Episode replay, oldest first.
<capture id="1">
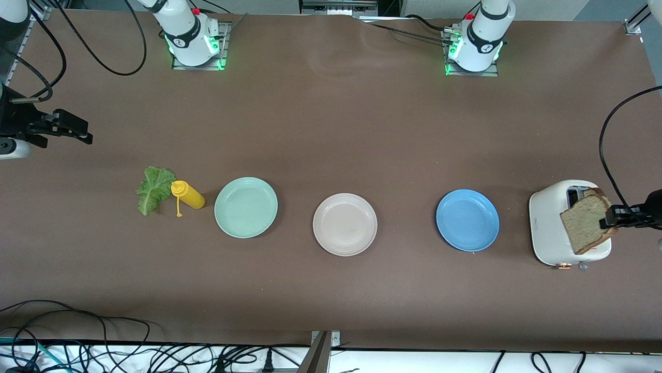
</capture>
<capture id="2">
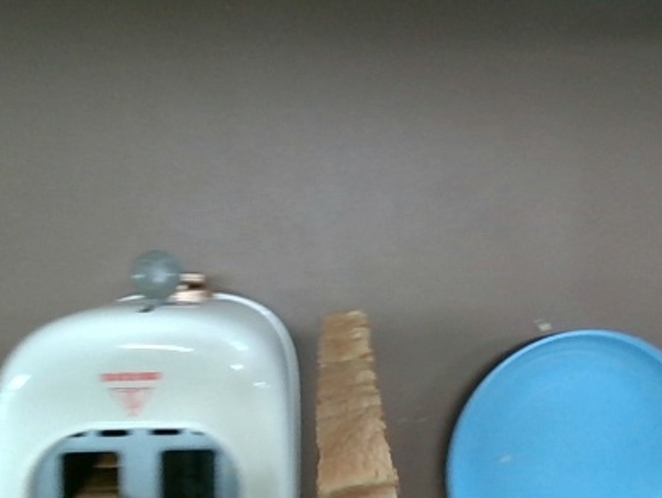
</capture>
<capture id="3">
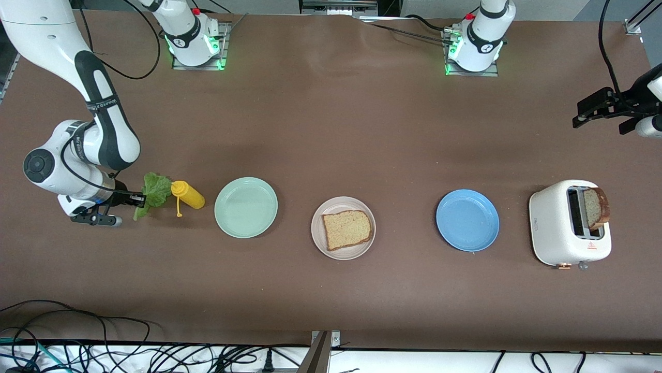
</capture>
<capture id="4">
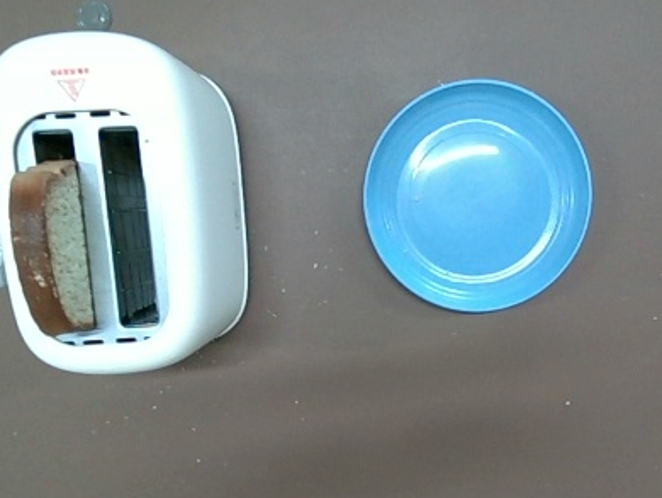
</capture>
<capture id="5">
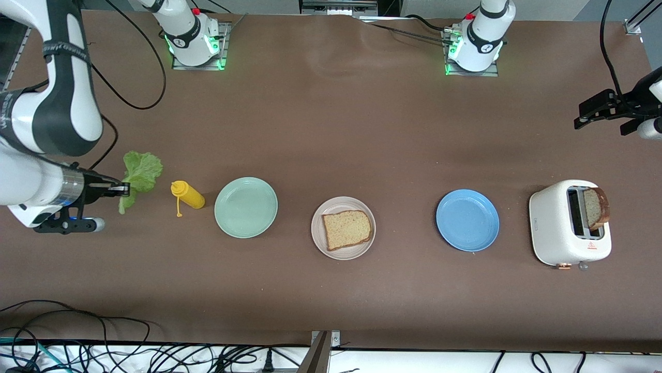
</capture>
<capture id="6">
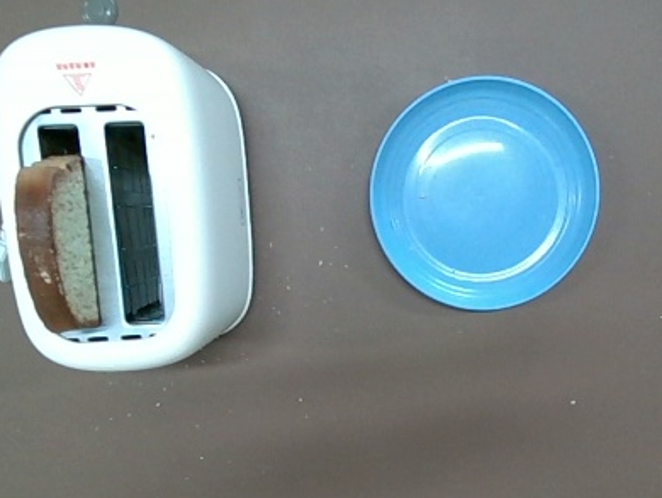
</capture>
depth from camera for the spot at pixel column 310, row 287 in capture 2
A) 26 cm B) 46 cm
B) 46 cm
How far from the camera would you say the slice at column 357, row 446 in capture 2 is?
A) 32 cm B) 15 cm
B) 15 cm
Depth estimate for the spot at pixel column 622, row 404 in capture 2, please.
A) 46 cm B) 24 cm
A) 46 cm
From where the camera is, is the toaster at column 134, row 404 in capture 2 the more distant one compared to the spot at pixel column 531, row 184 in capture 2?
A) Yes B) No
B) No
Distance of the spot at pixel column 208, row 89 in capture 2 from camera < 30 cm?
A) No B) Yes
A) No
